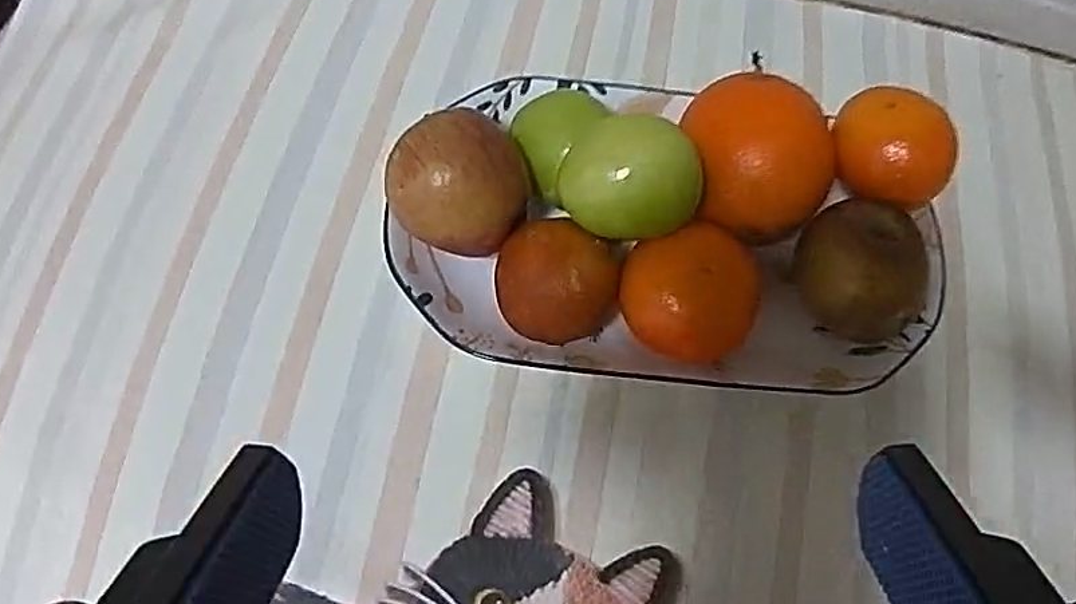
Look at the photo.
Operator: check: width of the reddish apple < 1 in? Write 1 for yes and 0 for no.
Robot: 0
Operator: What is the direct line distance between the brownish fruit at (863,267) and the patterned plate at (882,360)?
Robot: 2.0 in
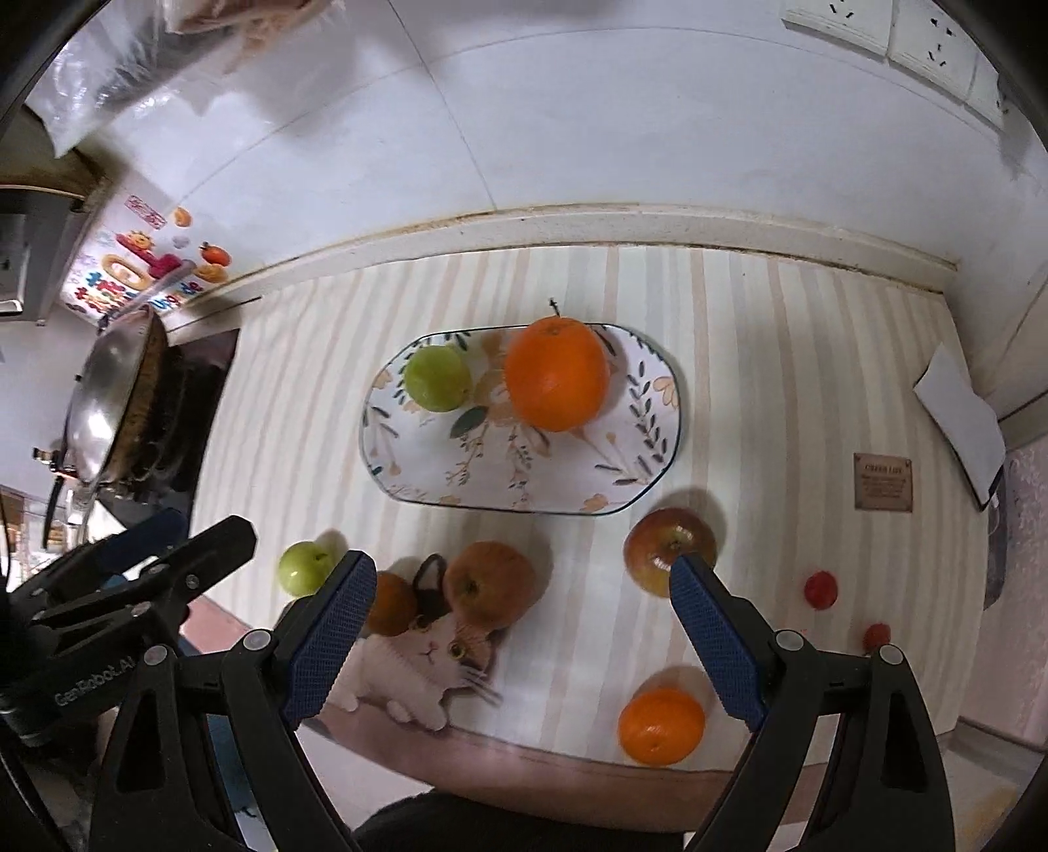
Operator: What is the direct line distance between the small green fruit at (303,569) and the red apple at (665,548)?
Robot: 11.8 in
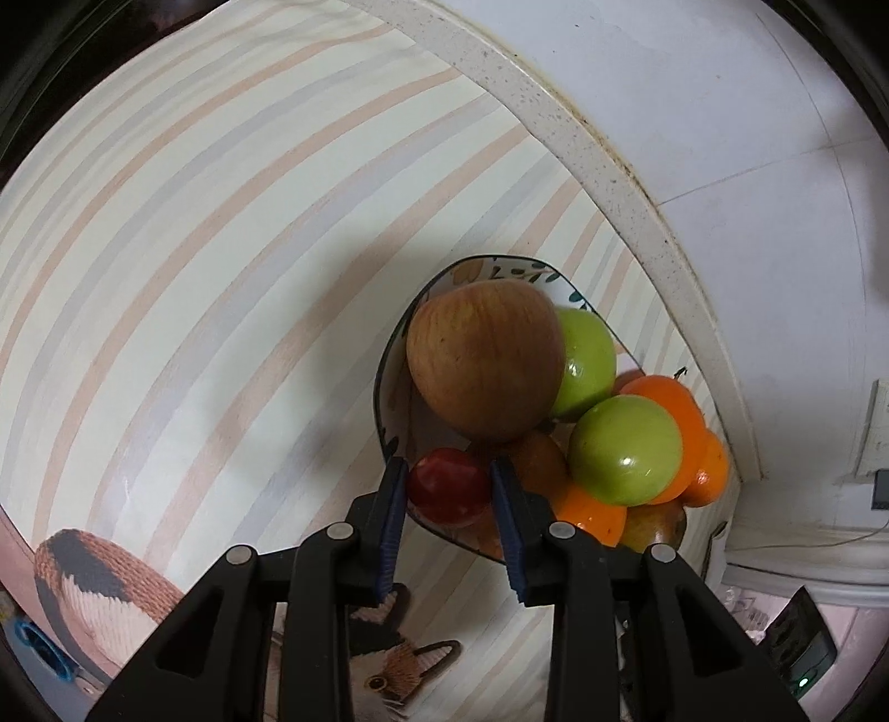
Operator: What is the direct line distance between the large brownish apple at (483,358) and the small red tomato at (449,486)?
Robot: 1.7 in
